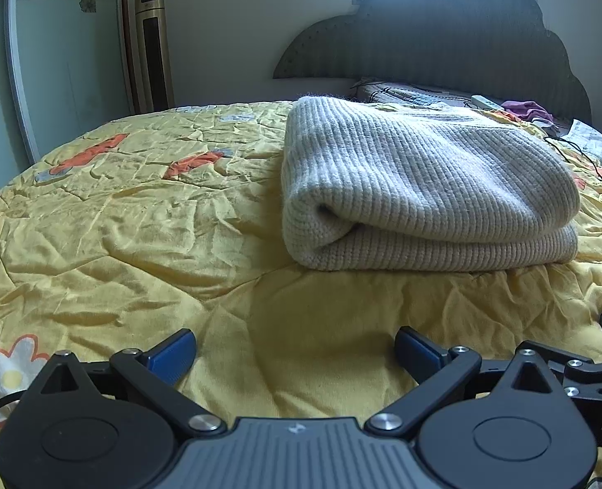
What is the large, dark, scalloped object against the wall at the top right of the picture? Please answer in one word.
Headboard
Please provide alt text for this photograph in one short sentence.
A folded, ribbed grey knit garment lies on a yellow bedspread in front of a robotic gripper.
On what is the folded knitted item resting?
The folded knitted item is resting on a yellow bedspread.
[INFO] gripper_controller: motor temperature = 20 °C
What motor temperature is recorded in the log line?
The recorded motor temperature is 20 °C.
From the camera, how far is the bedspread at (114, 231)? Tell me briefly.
Somewhere near 225 mm.
